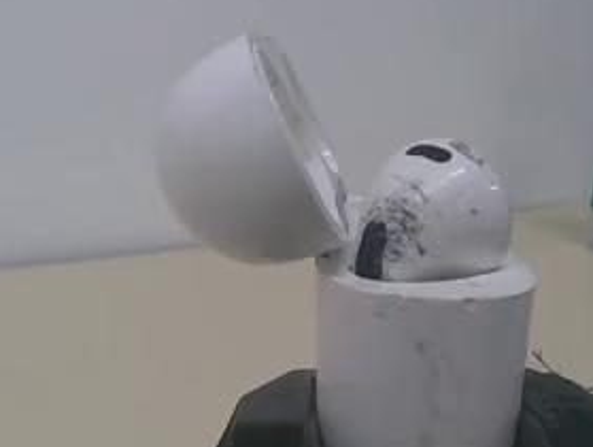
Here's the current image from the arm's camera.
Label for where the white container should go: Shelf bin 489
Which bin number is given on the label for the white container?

The label gives shelf bin 489.

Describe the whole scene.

A white cylindrical container with its domed lid tipped open is held between dark gripper fingers. A scuffed white object with black oval marks, resembling an earbud, sits in its opening. Behind it are a tan surface and a plain pale grey wall.

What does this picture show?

It shows an open white container with a scuffed, earbud-like white object inside, held by a dark gripper in front of a tan surface and a pale wall.

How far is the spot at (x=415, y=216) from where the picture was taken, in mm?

74 millimetres

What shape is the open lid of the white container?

Rounded, like a dome

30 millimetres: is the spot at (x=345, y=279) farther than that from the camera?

yes

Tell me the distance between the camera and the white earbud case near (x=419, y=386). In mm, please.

73 millimetres

